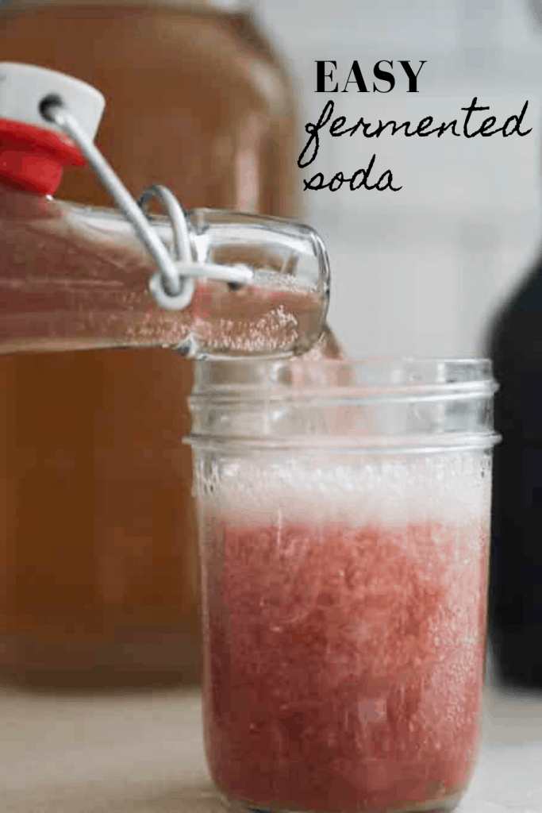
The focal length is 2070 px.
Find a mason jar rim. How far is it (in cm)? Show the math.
Pixel: (343, 405)
Edge pixels: (190, 405), (492, 405)
Size in the image = 492 - 190 = 302 px
Real size ≈ 7.0 cm
Depth = focal length · real size / size in the image = 2070 · 7.0 / 302 = 48.0 cm
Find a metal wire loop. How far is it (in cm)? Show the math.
Pixel: (167, 266)
Edge pixels: (45, 97), (236, 283)
Size in the image = √((236 - 45)² + (283 - 97)²) = 267 px
Real size ≈ 5.7 cm
Depth = focal length · real size / size in the image = 2070 · 5.7 / 267 = 44.2 cm
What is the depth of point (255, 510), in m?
0.47
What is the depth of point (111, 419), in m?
0.61
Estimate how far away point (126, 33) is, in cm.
61.2
